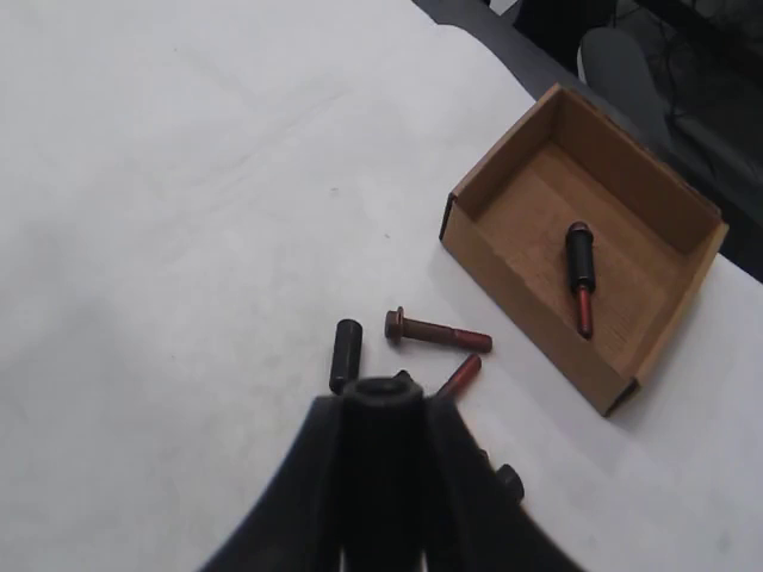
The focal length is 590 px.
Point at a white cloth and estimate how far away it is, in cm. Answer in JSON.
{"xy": [229, 172], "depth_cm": 38.2}
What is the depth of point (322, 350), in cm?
32.2
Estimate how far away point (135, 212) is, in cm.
35.2
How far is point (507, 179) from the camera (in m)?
0.412
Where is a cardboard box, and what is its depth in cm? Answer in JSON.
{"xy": [565, 167], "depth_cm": 42.8}
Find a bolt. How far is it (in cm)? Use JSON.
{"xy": [398, 327], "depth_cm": 32.4}
